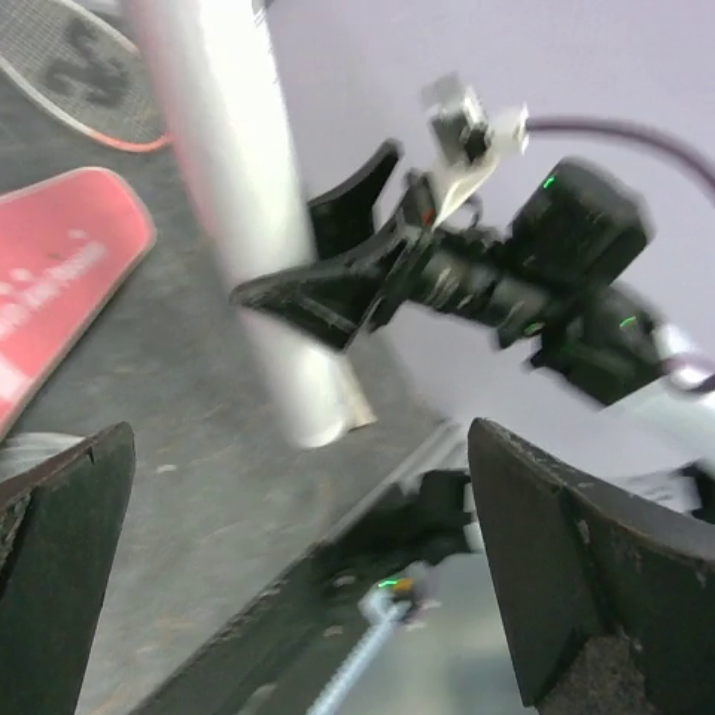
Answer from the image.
| the white tube located at <206, 48> left-right relation to gripper | left |
| fingertip plane to the white tube located at <206, 48> | 224mm |
